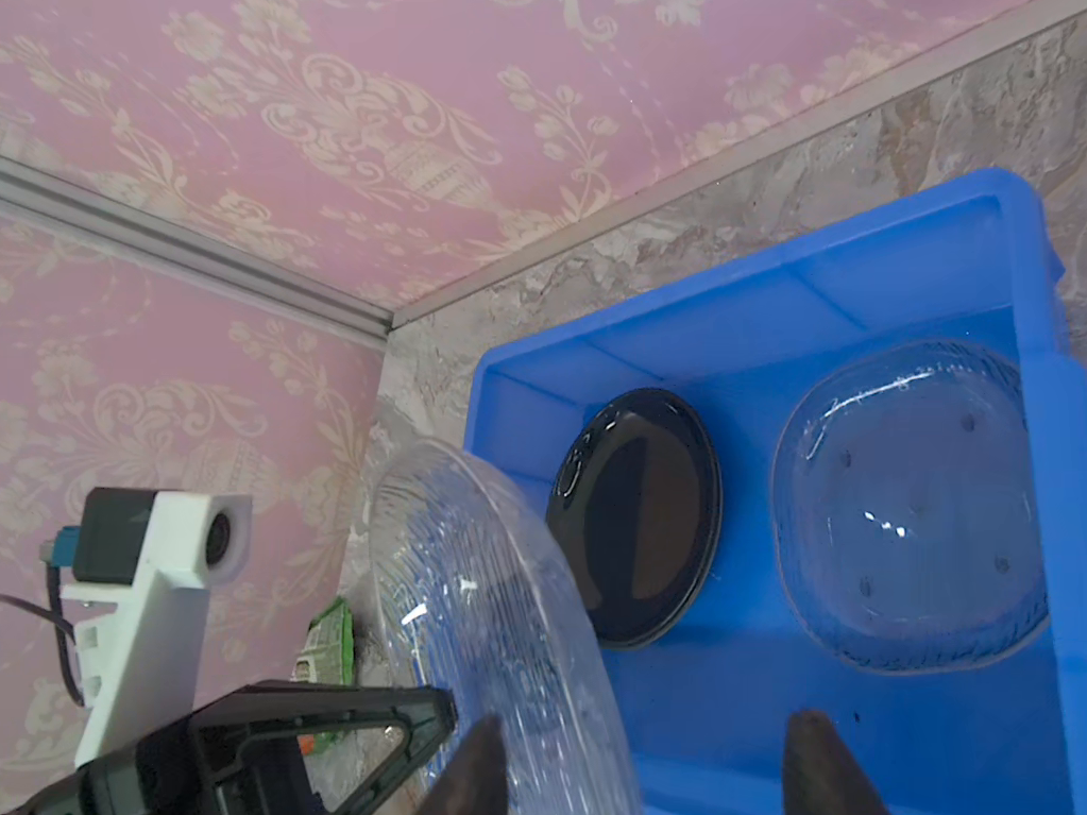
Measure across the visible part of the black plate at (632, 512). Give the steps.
True size ≈ 14.1 cm
Edges: (598, 414), (685, 608)
Size in the image = √((685 − 598)² + (608 − 414)²) = 213 px
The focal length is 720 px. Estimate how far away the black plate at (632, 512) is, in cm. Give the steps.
Distance = focal length × true size ÷ size in the image = 720 × 14.1 ÷ 213 = 47.7 cm
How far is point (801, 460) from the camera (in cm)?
38.8
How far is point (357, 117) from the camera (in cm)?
56.6
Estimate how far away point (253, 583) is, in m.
0.767
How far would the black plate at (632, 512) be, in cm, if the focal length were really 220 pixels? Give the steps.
Distance = focal length × true size ÷ size in the image = 220 × 14.1 ÷ 213 = 14.6 cm
